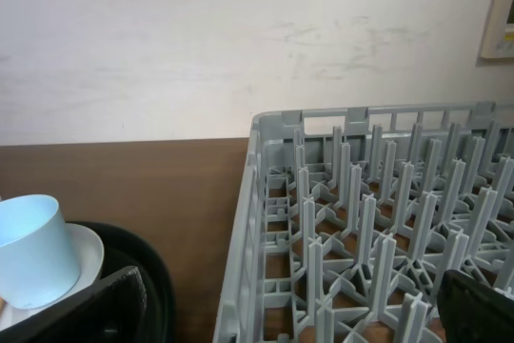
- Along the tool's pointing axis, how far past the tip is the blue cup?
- about 0.13 m
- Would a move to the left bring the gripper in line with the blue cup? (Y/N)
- Y
